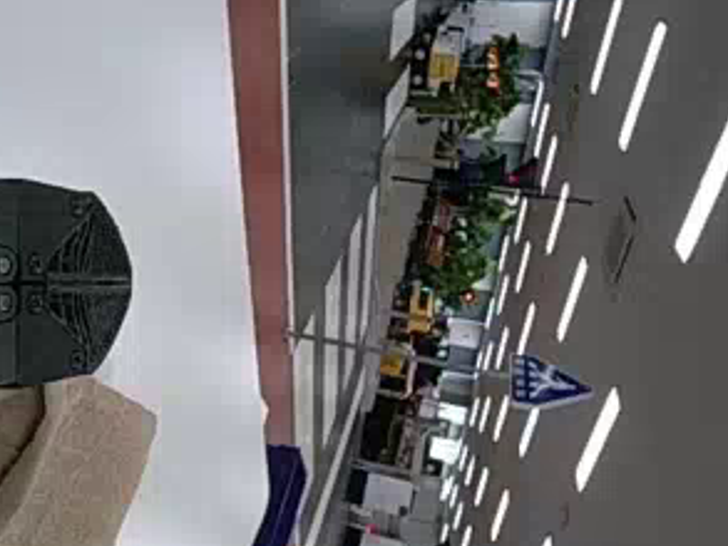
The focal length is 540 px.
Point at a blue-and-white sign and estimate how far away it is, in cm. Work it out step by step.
Location: (545, 388)
Edges: (512, 379), (589, 387)
Apparent size = sqrt((589 - 512)^2 + (387 - 379)^2) = 77 px
Actual size ≈ 46.0 cm
Depth = focal length * actual size / apparent size = 540 * 46.0 / 77 = 322.6 cm
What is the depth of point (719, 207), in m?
3.491
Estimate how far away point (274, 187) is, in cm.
311.5
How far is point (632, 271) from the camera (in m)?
4.837
